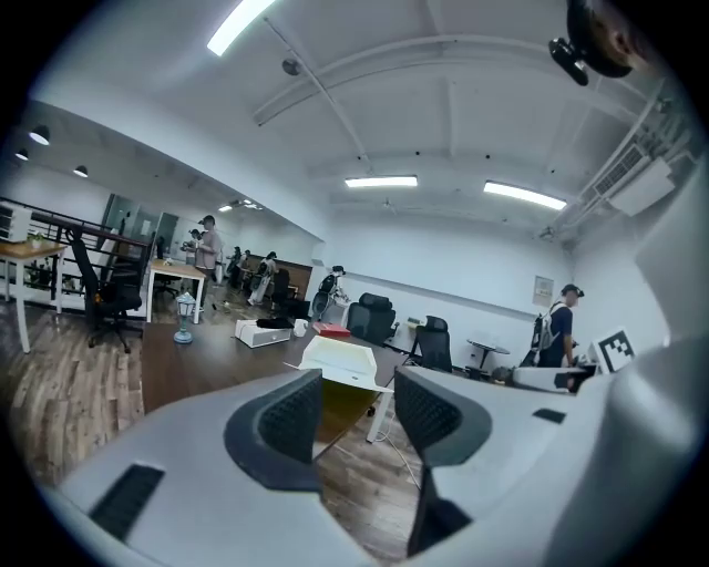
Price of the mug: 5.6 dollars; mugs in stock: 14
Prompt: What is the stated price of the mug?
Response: 5.6 dollars

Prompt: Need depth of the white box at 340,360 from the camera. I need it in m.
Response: 0.74m.

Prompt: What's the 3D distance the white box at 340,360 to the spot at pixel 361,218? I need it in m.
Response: 4.02m.

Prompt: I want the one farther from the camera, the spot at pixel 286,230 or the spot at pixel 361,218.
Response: The spot at pixel 286,230.

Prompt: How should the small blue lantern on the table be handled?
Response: It should be held steadily around its body and kept upright, with only gentle pressure applied.

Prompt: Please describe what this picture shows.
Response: The picture shows a wide-angle view past a gripper's two dark-padded jaws into an office with wooden flooring, desks, black chairs and several people in the background.

